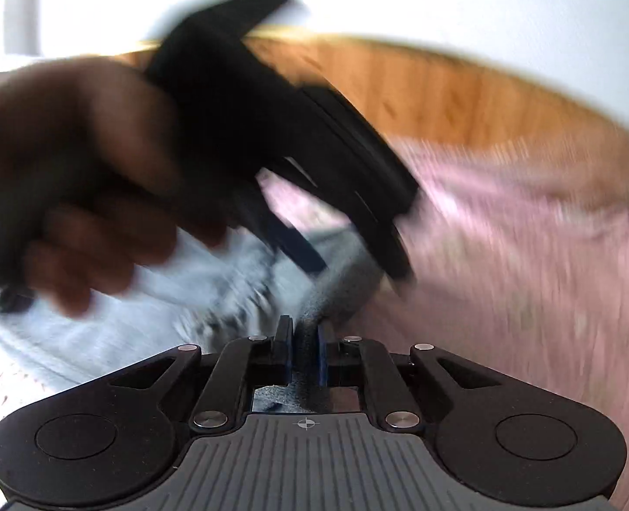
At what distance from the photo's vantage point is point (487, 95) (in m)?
0.425

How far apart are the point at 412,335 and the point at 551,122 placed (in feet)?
1.521

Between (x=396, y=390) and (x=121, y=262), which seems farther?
(x=121, y=262)

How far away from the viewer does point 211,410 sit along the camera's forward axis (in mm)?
60

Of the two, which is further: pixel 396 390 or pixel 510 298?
pixel 510 298

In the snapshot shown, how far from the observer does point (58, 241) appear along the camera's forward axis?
0.310 ft

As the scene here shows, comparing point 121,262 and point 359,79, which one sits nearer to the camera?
point 121,262

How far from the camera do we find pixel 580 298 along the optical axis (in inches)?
8.72

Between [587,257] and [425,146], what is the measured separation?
302mm

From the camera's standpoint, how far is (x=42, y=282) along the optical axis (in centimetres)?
9.2

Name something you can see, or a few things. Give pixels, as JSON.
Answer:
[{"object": "garment", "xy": [338, 277]}]

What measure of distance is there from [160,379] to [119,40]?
2.583 feet

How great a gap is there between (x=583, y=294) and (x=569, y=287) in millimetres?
16

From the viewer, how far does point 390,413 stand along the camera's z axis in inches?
2.36

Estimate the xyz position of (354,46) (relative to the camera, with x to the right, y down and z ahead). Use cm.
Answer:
(6.4, -33.4, 44.2)

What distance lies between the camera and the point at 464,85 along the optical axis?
1.403 feet

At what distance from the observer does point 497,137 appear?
1.520ft

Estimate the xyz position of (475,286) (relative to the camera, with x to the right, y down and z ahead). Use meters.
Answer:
(0.140, 0.027, 0.259)
